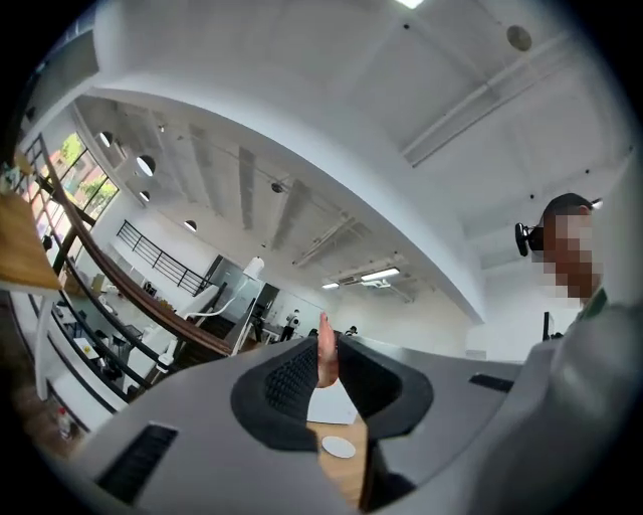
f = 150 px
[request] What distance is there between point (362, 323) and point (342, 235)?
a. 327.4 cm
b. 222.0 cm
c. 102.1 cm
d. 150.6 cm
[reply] a. 327.4 cm
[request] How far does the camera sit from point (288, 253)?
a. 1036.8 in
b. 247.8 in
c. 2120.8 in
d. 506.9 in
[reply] b. 247.8 in
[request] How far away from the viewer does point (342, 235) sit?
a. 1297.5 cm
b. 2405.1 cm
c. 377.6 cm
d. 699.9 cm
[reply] c. 377.6 cm
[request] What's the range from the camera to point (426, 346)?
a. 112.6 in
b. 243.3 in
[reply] a. 112.6 in
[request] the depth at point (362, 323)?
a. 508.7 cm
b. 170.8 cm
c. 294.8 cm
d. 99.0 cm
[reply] a. 508.7 cm
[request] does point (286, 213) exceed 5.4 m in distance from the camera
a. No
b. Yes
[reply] a. No
